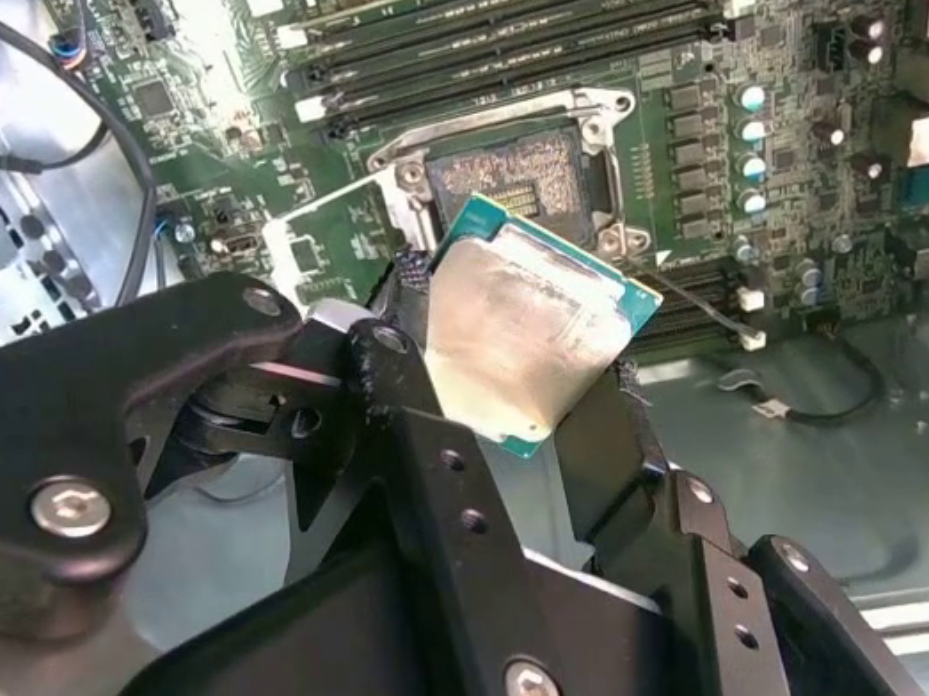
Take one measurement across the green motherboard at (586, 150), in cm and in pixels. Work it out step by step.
True size ≈ 27.9 cm
Endpoints: (148, 150), (876, 150)
Size in the image = 876 − 148 = 728 px
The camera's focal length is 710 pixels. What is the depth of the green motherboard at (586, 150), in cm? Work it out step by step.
Depth = focal length × true size ÷ size in the image = 710 × 27.9 ÷ 728 = 27.2 cm
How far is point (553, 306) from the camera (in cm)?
14.1
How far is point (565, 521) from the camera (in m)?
0.26
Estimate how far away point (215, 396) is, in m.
0.10
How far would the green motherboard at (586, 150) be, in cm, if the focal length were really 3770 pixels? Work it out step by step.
Depth = focal length × true size ÷ size in the image = 3770 × 27.9 ÷ 728 = 144.5 cm
